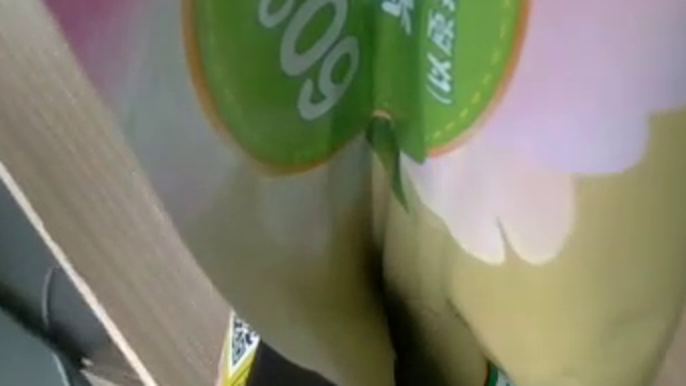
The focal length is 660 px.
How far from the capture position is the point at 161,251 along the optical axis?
1.238ft

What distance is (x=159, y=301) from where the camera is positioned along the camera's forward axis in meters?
0.370

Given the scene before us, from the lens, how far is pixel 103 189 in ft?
1.205

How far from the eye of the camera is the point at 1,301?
3.101ft

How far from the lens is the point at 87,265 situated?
355 mm

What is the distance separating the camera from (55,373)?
96.4 centimetres

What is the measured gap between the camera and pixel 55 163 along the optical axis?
0.355 metres
